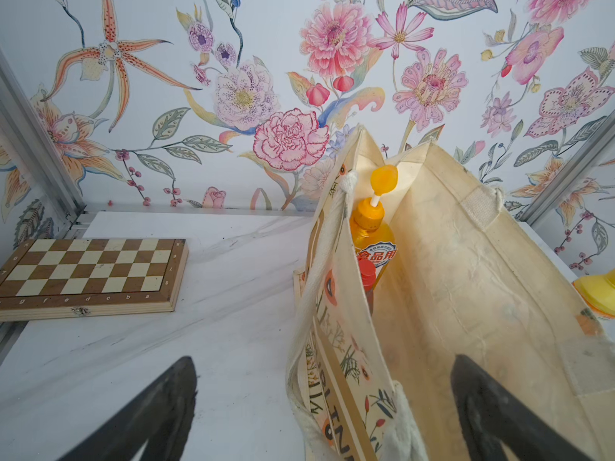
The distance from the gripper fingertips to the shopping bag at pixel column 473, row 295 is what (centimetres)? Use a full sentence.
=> The shopping bag at pixel column 473, row 295 is located 23.7 cm from the end effector's fingertips.
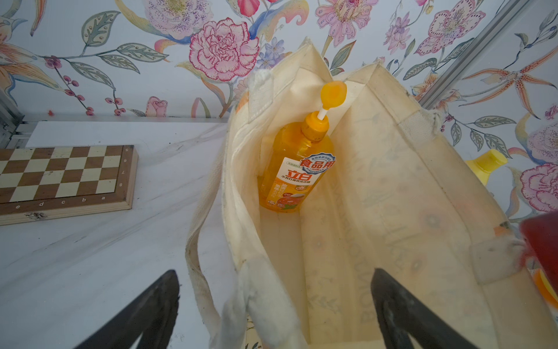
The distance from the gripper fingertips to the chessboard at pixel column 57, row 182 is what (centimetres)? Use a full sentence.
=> The chessboard at pixel column 57, row 182 is located 42.7 cm from the end effector's fingertips.
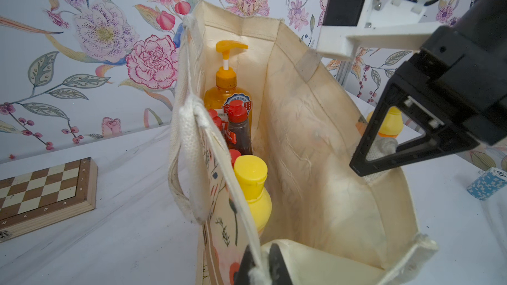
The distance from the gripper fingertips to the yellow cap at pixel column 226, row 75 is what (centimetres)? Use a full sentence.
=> The yellow cap at pixel column 226, row 75 is located 27.3 cm from the end effector's fingertips.
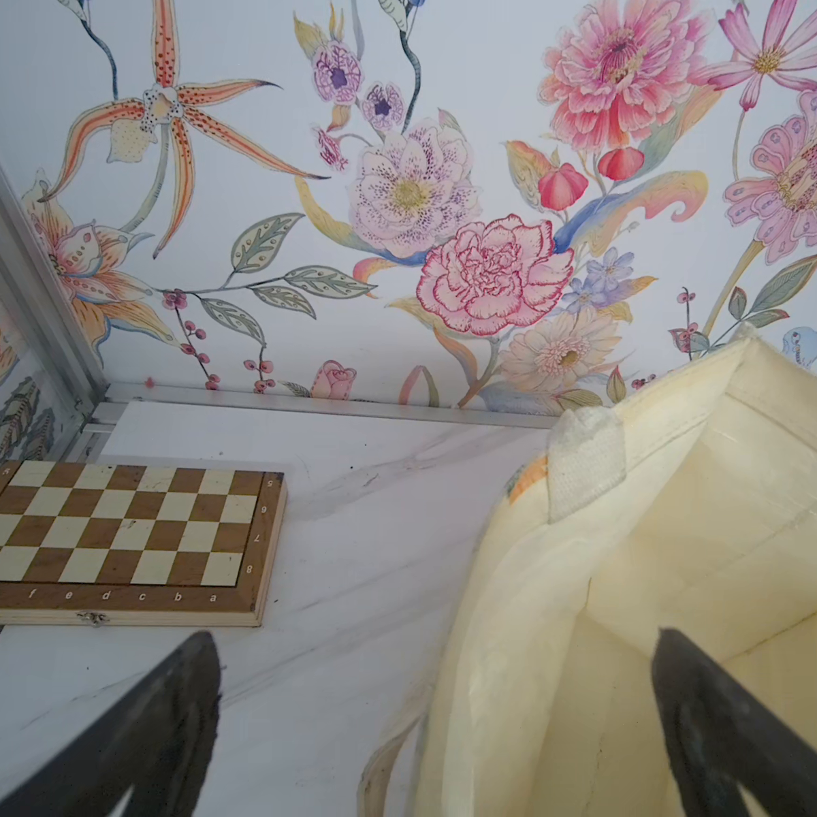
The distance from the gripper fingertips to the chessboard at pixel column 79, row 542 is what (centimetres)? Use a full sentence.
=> The chessboard at pixel column 79, row 542 is located 39.6 cm from the end effector's fingertips.
